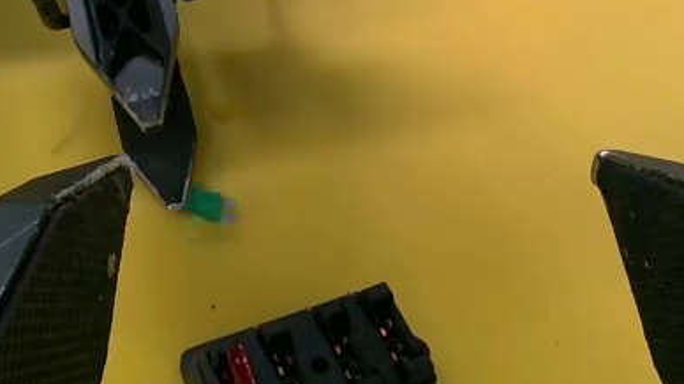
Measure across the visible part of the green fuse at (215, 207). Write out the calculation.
Actual size ≈ 1.8 cm
Opposite edges: (187, 198), (234, 213)
Apparent size = √((234 − 187)² + (213 − 198)²) = 49 px
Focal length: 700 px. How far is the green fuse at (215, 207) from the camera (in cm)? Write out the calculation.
Distance from the camera = focal length × actual size ÷ apparent size = 700 × 1.8 ÷ 49 = 25.7 cm
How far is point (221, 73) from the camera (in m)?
0.304
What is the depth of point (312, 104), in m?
0.300
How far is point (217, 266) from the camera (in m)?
0.236
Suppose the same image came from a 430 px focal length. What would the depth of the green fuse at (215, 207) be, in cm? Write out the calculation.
Distance from the camera = focal length × actual size ÷ apparent size = 430 × 1.8 ÷ 49 = 15.8 cm
